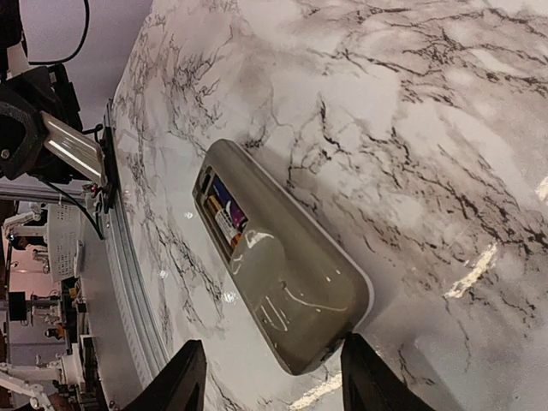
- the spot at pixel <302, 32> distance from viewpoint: 145 mm.
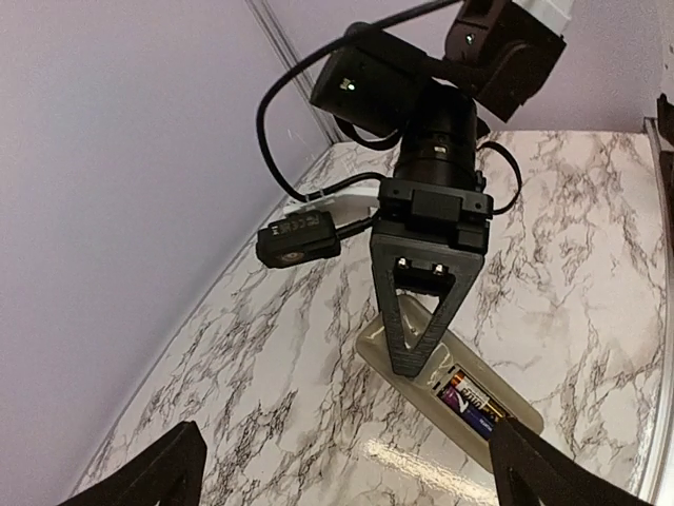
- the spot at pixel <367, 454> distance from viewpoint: 322 mm.
